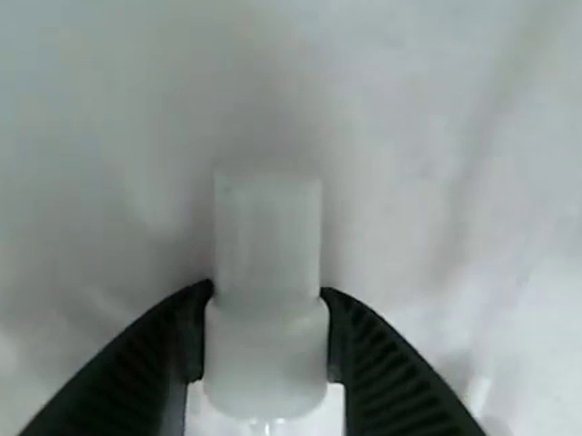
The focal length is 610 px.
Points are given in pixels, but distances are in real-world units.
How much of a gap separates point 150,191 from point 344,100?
43 millimetres

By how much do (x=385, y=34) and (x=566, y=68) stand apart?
4.0 cm

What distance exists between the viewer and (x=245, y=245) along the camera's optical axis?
0.391 feet

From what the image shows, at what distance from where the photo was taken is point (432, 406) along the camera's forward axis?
0.099 metres

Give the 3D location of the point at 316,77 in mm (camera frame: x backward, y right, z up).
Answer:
(-121, 5, 27)

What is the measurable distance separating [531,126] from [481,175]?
0.56 inches

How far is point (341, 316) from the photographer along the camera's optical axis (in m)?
0.124

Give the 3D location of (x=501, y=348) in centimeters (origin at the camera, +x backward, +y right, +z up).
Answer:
(-15.0, 5.1, -3.2)

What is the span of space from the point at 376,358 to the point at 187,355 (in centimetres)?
3.7

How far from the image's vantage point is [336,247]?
134 mm

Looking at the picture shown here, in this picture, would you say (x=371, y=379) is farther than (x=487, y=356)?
No

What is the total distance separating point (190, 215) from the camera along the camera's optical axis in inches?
5.01

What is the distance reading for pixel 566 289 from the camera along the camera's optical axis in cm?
14.8

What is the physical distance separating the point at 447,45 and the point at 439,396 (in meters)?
0.068

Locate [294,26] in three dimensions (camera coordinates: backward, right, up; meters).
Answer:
(-0.117, 0.001, 0.036)

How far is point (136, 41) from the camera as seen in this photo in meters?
0.113

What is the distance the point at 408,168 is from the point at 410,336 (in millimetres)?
41

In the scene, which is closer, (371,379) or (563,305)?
(371,379)

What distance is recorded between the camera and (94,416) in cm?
9.4

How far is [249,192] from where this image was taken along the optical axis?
0.119 metres
